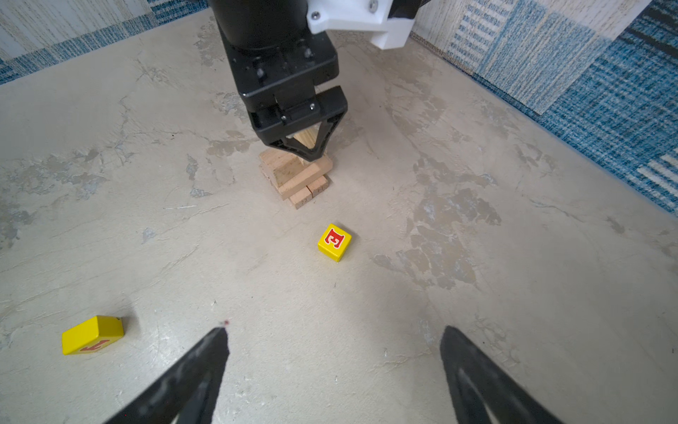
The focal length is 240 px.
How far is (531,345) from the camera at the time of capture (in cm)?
24.5

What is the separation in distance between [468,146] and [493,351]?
0.250 meters

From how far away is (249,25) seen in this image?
0.134 m

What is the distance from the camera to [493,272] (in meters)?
0.275

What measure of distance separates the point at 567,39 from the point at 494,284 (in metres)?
0.338

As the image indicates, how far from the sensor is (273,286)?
261mm

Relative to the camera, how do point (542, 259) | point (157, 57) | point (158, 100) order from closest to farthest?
point (542, 259)
point (158, 100)
point (157, 57)

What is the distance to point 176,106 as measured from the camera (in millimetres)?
367

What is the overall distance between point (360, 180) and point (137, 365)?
298 millimetres

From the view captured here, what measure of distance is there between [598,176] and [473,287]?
0.858ft

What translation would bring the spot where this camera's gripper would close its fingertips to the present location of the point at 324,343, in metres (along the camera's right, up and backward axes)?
(-0.010, -0.077, -0.145)

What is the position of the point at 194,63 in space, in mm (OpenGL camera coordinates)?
(-242, 232, -410)

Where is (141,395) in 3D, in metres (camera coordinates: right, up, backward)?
(-0.051, -0.046, -0.063)

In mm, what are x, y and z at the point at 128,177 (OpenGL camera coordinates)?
(-269, 37, -312)

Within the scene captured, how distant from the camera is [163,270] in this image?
0.867 feet

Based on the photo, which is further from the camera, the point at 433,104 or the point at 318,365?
the point at 433,104

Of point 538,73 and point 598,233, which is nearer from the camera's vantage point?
point 598,233

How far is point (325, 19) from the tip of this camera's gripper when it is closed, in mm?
171

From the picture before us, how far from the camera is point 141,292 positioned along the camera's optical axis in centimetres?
25.4

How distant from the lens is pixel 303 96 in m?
0.160

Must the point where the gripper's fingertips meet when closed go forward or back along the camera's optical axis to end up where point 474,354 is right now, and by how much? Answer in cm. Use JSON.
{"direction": "back", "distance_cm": 1.7}

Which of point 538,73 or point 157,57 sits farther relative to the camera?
point 157,57

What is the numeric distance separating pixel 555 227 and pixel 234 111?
1.527 ft

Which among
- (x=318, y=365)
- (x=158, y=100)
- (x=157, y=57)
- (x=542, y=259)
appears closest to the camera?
(x=318, y=365)

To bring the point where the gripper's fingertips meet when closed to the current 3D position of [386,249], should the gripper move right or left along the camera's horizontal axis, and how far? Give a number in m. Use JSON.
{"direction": "right", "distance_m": 0.061}

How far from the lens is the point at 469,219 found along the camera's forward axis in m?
0.303

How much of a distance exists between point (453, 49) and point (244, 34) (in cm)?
45.2
